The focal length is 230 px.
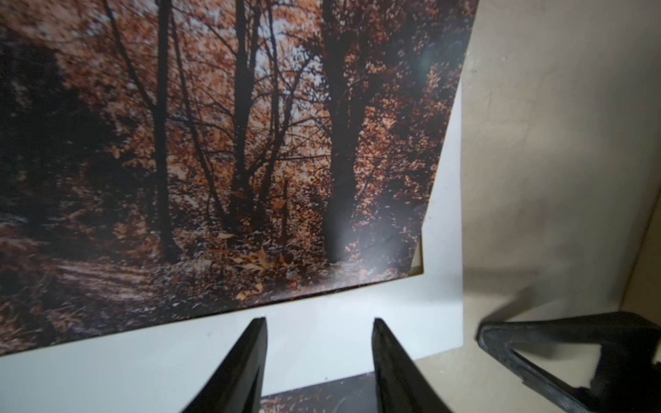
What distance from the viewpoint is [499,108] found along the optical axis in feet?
0.415

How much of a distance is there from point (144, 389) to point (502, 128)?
239mm

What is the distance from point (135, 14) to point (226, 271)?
0.113 meters

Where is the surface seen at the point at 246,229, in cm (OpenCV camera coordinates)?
(-3.7, 1.4, 11.8)

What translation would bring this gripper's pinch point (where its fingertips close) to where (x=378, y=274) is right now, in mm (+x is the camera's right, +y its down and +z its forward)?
(36, -11, 39)

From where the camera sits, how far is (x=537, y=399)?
0.170 metres

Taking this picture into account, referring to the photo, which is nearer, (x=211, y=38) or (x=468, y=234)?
(x=211, y=38)

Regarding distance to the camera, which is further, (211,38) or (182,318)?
(182,318)

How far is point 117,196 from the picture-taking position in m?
0.107

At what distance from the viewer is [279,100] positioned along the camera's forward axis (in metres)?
0.109

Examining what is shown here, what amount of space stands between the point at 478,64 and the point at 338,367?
178 mm

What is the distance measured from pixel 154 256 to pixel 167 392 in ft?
0.246

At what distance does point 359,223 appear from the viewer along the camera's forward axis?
0.126 metres

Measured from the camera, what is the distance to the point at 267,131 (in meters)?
0.111

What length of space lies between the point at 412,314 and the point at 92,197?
0.584ft

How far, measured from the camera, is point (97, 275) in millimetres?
112

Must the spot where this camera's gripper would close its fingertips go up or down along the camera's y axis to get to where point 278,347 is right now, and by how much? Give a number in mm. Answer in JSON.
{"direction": "down", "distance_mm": 28}

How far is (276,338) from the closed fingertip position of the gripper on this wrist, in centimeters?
4.9

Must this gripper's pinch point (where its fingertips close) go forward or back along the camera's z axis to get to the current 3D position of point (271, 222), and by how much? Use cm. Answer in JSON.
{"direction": "forward", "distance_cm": 2.5}

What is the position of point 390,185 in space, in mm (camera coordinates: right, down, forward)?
(39, -7, 125)

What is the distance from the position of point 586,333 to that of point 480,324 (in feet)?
0.157

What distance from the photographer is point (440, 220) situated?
5.25 inches

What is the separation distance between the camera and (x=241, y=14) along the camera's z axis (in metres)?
0.100

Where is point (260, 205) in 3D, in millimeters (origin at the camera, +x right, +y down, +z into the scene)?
(-29, 3, 117)
